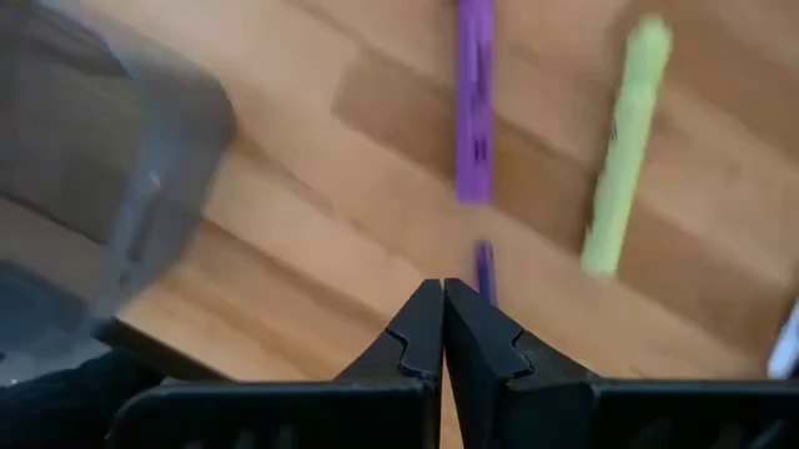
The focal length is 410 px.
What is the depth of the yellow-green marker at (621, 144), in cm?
20.5
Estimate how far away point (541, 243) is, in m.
0.231
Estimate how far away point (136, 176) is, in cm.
22.7
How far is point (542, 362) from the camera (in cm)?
6.3
